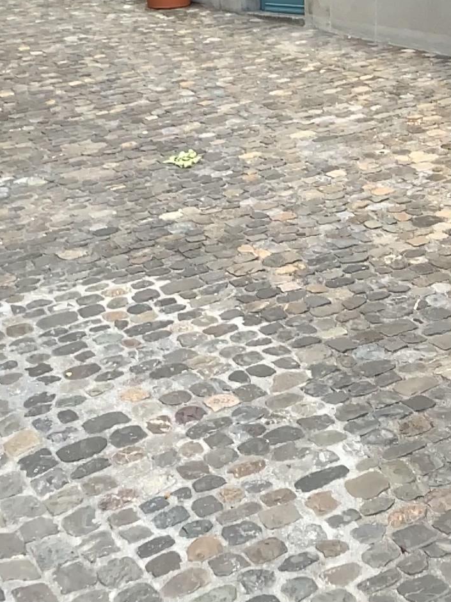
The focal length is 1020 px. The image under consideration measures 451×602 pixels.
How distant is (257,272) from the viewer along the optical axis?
3.96m

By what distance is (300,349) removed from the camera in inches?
133

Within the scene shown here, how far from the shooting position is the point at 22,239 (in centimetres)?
441

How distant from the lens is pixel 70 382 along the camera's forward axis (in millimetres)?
3237

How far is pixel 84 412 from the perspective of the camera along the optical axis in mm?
3075

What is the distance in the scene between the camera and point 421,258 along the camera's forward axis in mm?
4023

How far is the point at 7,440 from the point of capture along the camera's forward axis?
2.94 metres

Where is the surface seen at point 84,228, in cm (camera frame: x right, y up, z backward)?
(-62, 32, -449)

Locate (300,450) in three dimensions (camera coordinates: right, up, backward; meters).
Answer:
(0.21, -0.41, -2.84)

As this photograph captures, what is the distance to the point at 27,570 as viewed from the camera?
2.41 m

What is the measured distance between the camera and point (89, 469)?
9.18 ft
